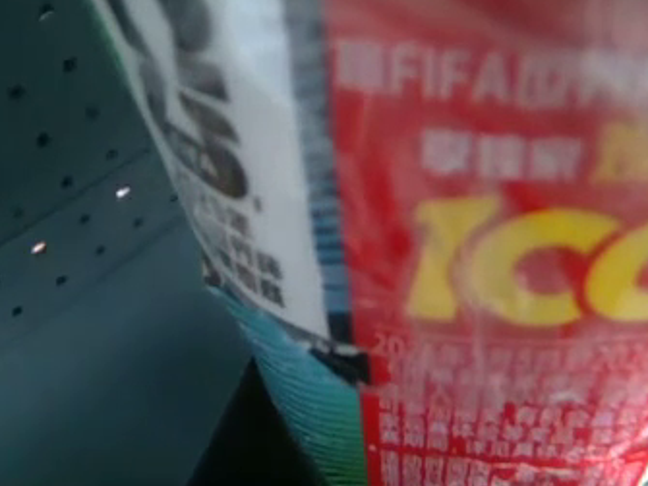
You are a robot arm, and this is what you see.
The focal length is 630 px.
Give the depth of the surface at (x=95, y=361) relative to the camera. 12.6 inches
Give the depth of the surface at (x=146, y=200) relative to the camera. 13.9 inches
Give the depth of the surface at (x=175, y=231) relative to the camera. 14.6 inches
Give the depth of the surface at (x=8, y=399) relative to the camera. 12.1 inches
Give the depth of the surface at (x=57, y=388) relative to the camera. 12.3 inches
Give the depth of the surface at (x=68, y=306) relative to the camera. 13.3 inches
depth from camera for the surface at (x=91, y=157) 12.5 inches
